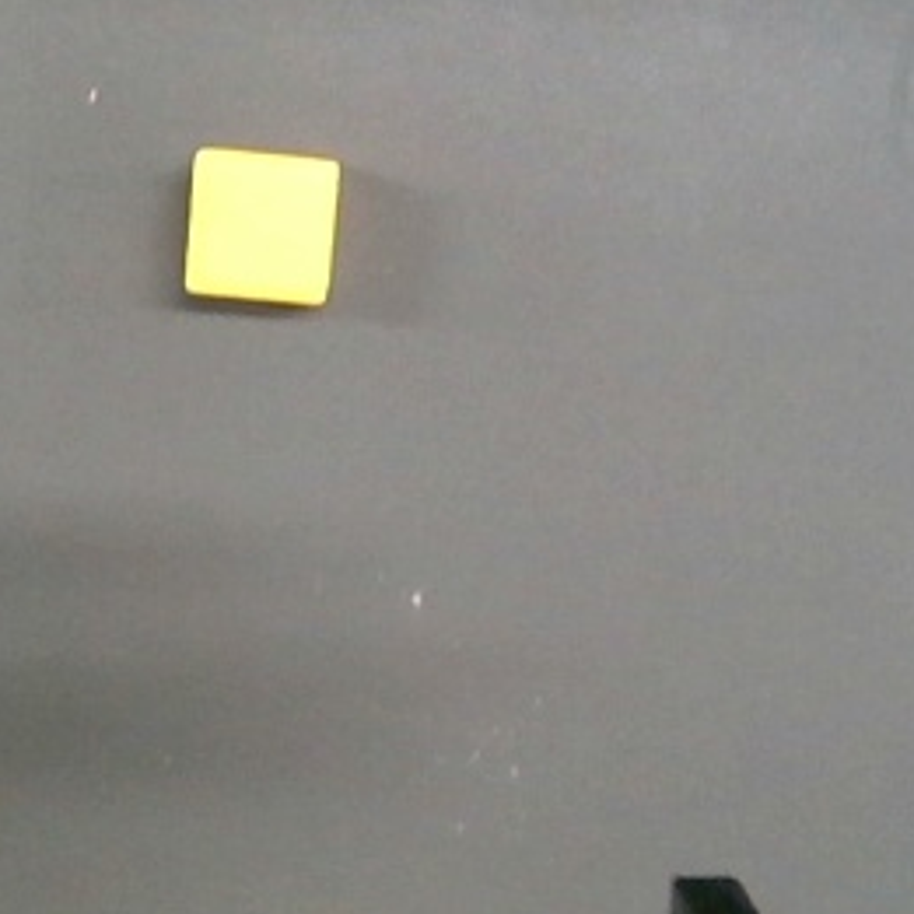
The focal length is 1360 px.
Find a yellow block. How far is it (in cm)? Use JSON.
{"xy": [260, 232], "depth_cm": 47.8}
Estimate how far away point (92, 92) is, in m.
0.514
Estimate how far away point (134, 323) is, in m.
0.530
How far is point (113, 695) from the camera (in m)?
0.560
